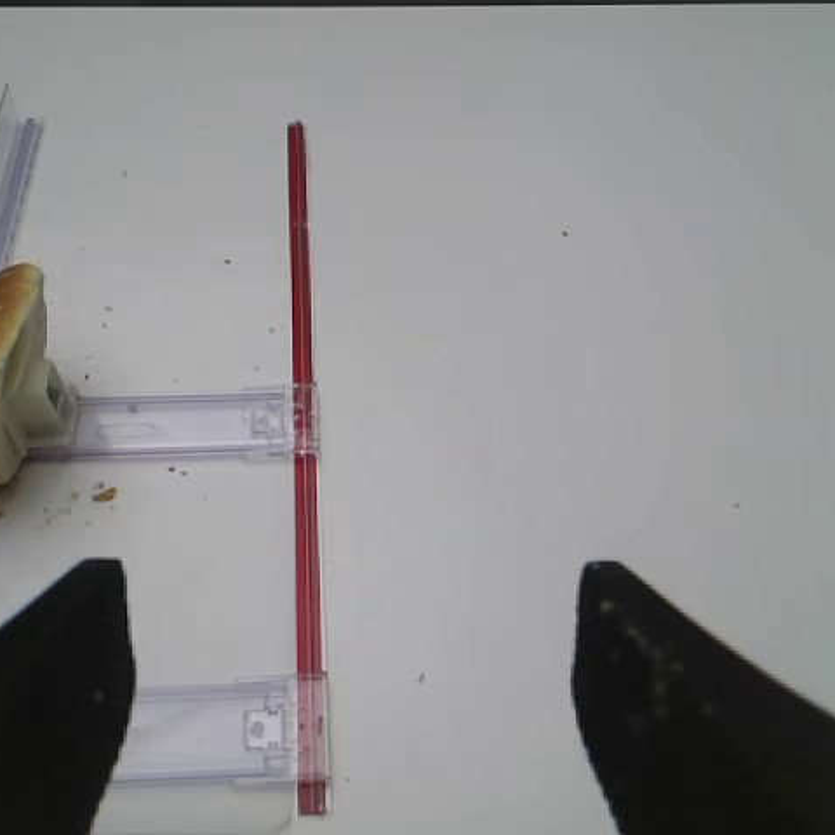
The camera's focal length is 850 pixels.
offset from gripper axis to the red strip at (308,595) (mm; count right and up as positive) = [-18, -137]
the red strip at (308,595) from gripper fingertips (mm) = 244
